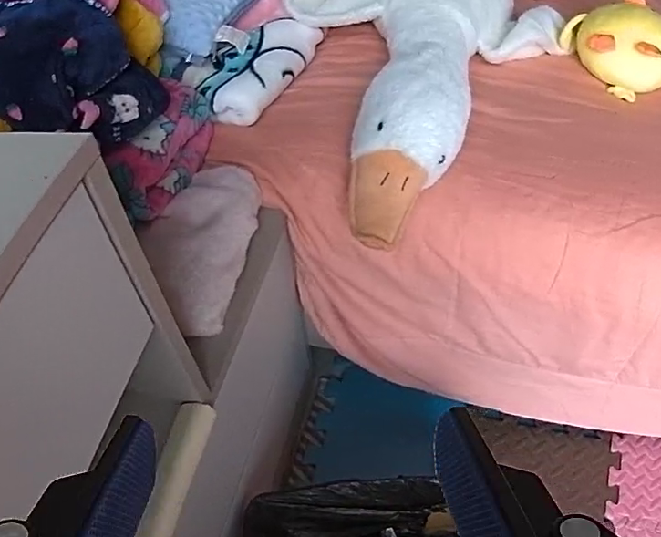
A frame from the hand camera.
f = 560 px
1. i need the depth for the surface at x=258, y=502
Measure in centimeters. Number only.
65.9
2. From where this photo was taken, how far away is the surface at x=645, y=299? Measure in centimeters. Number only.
64.2
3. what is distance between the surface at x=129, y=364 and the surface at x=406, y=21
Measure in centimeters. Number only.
62.1
